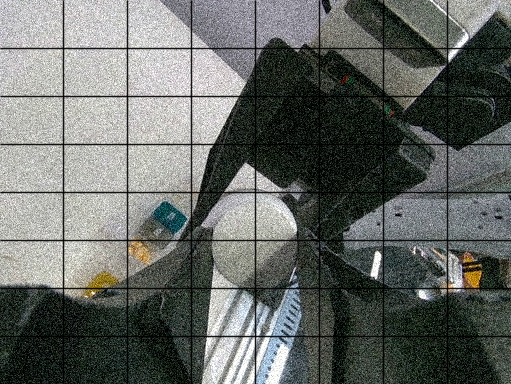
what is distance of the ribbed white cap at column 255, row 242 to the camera Its depth is about 13.8 centimetres.
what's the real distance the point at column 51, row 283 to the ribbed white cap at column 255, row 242 It's about 29.6 centimetres.
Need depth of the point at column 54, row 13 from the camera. Roughly 44.6 centimetres from the viewpoint.
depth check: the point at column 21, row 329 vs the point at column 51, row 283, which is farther My answer is the point at column 51, row 283.
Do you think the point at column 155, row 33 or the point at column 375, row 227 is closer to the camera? The point at column 375, row 227 is the nearer one.
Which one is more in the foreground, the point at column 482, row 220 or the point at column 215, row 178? The point at column 215, row 178, I think.
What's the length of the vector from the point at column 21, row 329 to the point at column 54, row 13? The distance is about 56.1 centimetres.
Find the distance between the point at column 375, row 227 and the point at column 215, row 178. Just about 27.6 centimetres.
